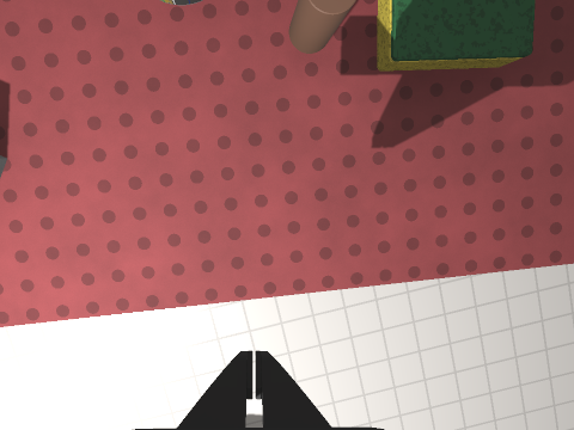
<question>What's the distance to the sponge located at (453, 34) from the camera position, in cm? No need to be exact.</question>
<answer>Its depth is about 25 cm.</answer>
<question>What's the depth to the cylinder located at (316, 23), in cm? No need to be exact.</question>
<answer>The camera is 22 cm from the cylinder located at (316, 23).</answer>
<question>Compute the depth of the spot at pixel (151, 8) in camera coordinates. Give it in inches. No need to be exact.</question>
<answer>The camera is 10 in from the spot at pixel (151, 8).</answer>
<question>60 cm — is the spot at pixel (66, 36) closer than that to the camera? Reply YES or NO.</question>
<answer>YES</answer>
